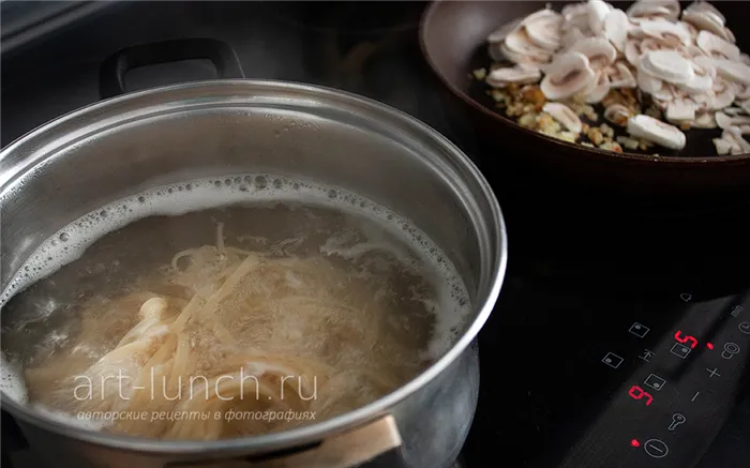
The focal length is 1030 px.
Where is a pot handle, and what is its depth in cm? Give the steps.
Pixel: (166, 56)
Edges: (100, 70), (234, 50)
Size in the image = √((234 − 100)² + (70 − 50)²) = 135 px
Physical size ≈ 7.5 cm
Distance = focal length × physical size / size in the image = 1030 × 7.5 / 135 = 57.2 cm
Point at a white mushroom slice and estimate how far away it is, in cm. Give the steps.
Pixel: (656, 132)
Edges: (628, 121), (685, 142)
Size in the image = √((685 − 628)² + (142 − 121)²) = 61 px
Physical size ≈ 3.8 cm
Distance = focal length × physical size / size in the image = 1030 × 3.8 / 61 = 64.2 cm
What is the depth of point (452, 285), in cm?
53.5
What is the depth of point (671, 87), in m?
0.691
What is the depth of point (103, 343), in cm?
50.1
